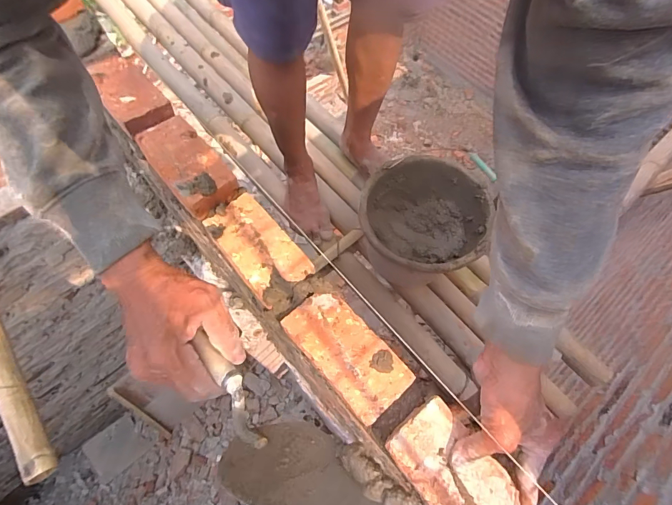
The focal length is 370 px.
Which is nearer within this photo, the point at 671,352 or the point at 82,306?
the point at 671,352

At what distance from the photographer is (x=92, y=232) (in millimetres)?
315

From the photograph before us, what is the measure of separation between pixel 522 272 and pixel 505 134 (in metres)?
0.110

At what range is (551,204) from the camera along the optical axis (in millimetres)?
282

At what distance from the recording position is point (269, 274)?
1.586 feet

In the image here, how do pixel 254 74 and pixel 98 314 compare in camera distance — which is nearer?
pixel 254 74

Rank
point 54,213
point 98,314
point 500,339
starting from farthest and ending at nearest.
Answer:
point 98,314 → point 500,339 → point 54,213

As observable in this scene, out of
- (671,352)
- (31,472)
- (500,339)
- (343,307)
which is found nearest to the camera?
(500,339)

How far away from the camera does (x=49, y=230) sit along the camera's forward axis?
1294mm

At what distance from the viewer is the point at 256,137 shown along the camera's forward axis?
111.6cm

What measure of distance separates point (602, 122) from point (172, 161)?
52.3 cm

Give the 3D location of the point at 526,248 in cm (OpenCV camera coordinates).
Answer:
(14.8, -0.3, 29.0)

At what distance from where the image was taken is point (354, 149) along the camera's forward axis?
0.993m

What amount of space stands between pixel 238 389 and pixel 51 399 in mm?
2452

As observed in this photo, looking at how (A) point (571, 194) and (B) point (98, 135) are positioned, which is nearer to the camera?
(A) point (571, 194)

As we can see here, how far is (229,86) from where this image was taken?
3.931 feet

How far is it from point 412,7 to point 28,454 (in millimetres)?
1133

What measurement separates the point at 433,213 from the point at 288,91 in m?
0.419

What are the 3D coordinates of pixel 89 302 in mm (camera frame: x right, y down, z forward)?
(-1149, 232, 1747)

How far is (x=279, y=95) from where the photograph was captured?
71.6 centimetres

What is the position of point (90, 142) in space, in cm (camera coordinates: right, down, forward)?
(-21.0, -9.4, 32.0)

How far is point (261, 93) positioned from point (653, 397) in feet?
3.342

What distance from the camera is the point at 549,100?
0.259 metres
